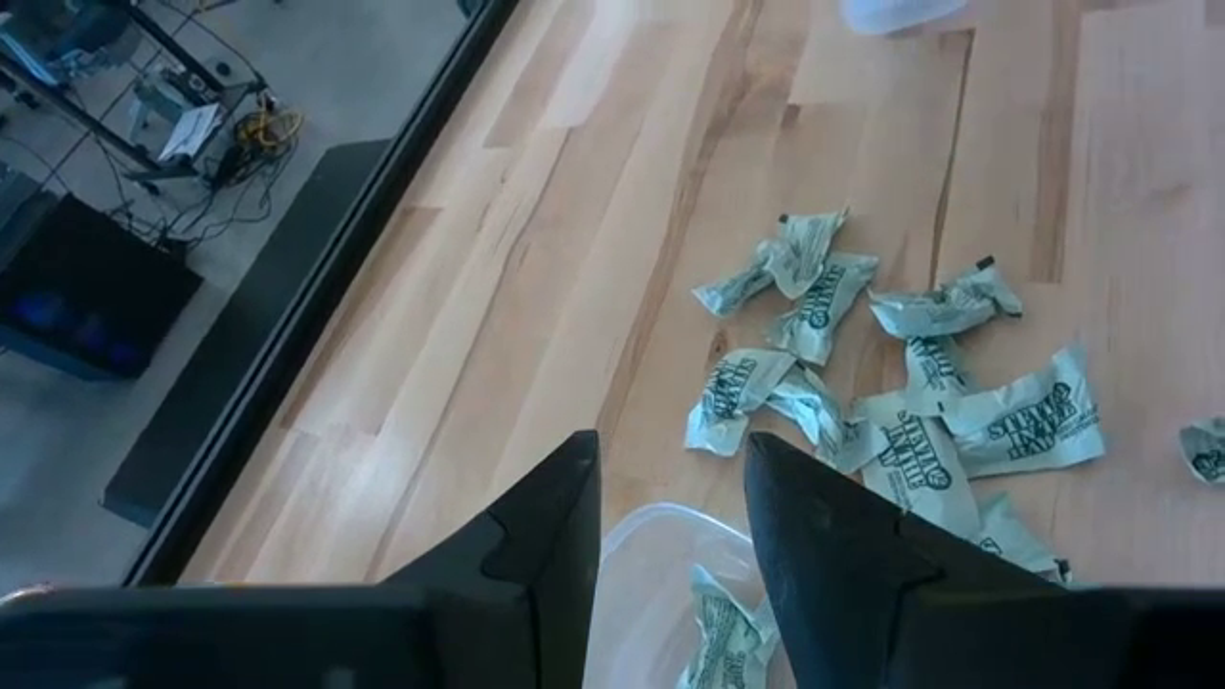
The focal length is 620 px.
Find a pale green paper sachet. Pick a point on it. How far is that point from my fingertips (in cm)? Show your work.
Where the fingertips would meet: at (675, 458), depth ~ 11.0 cm
Pale green paper sachet: at (1026, 427), depth ~ 20.6 cm
Ahead = object depth - fingertip depth = 20.6 - 11.0 = 9.6 cm
Right of the fingertips ~ 12.7 cm
Down from the fingertips ~ 0.7 cm
Distance = sqrt(ahead**2 + right**2 + down**2) = sqrt(9.6**2 + 12.7**2 + 0.7**2) = 15.9 cm
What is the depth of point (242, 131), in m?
2.76
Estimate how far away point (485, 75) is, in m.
0.49
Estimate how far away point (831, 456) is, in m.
0.22
